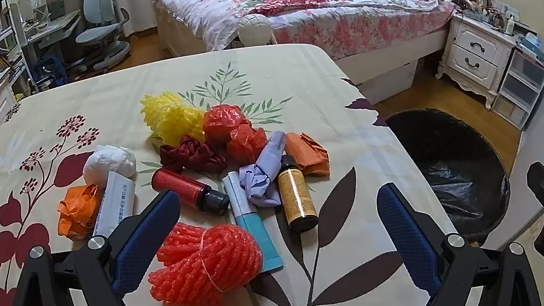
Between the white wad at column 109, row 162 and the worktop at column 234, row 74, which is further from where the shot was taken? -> The more distant is the worktop.
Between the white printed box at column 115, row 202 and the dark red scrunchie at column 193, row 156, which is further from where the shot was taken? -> The more distant is the dark red scrunchie.
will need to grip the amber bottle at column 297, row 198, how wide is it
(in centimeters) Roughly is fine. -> Something like 2 centimeters.
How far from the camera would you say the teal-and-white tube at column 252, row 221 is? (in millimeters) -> About 187 millimeters.
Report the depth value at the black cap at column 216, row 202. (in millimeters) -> It's about 190 millimeters away.
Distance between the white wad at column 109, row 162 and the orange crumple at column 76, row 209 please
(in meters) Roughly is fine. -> They're about 0.06 meters apart.
